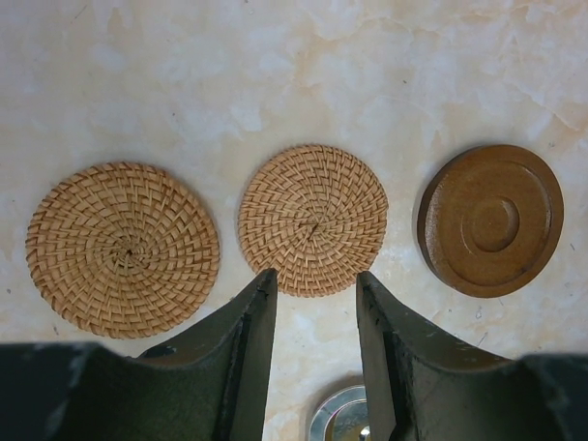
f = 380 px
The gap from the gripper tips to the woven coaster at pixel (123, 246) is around 13.9 cm.
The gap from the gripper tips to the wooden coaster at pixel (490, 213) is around 17.4 cm.
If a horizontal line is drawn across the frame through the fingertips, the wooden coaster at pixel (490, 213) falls above it.
